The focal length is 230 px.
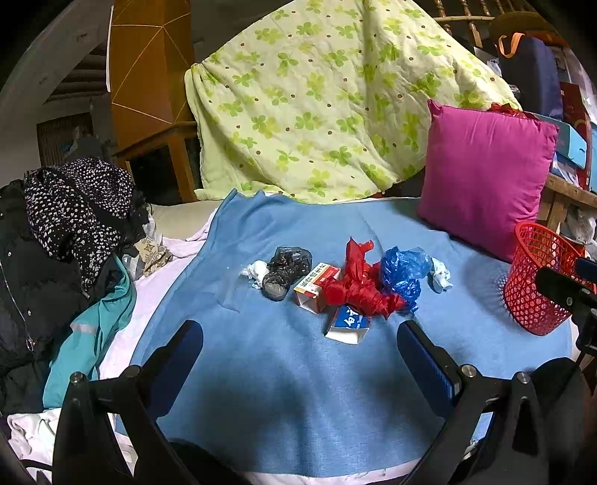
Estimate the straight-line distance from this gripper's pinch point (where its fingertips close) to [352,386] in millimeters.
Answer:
214

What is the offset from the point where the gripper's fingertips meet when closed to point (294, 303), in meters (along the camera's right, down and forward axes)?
(-0.007, 0.055, 0.302)

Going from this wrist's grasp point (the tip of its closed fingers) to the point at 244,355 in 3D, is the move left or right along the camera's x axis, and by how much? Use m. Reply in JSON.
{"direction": "left", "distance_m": 0.085}

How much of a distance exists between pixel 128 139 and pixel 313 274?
1.123m

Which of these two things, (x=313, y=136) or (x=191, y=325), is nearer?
(x=191, y=325)

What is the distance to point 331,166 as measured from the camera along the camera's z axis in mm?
959

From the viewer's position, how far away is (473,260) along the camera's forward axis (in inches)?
17.26

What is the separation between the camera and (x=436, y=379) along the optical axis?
0.066m

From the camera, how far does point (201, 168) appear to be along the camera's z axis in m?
1.050

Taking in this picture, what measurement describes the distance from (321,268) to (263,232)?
0.320 m

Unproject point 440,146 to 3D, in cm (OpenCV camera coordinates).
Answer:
(38.0, -29.2, 47.1)

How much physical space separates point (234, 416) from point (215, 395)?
4.7 centimetres

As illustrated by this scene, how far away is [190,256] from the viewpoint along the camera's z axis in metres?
0.670

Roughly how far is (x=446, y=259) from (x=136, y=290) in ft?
2.700

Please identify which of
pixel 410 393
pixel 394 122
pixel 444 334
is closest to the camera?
pixel 410 393

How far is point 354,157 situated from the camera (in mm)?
942

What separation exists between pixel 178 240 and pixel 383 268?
2.276 ft

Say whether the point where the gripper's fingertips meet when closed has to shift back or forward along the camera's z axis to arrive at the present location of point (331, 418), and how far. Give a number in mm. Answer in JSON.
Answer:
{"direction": "forward", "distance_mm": 107}

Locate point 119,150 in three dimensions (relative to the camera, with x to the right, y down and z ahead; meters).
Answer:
(-0.903, -0.536, 0.798)

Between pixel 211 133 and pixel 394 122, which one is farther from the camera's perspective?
pixel 211 133

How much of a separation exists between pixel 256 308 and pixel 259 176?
2.386 ft

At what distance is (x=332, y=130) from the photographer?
95.5 cm

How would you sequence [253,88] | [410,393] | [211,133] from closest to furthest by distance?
[410,393] → [253,88] → [211,133]

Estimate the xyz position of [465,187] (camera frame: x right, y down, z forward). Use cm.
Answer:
(40.9, -16.9, 43.3)

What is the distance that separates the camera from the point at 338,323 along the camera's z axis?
32.4 centimetres

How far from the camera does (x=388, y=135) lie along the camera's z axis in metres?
0.828

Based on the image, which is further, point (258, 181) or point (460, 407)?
point (258, 181)
